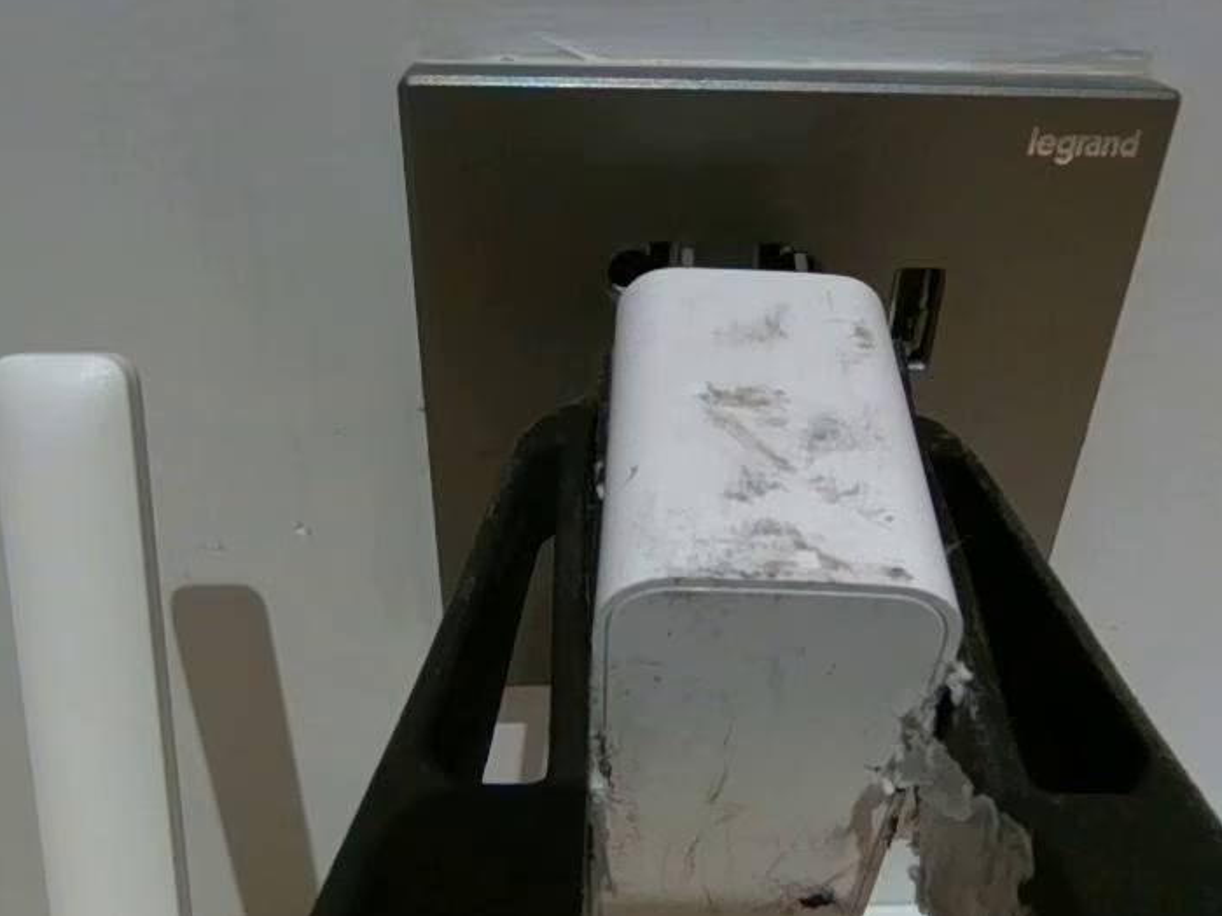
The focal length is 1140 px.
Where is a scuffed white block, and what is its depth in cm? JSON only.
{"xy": [775, 598], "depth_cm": 9.3}
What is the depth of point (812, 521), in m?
0.098
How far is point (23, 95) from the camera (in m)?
0.126
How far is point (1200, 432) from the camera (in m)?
0.157
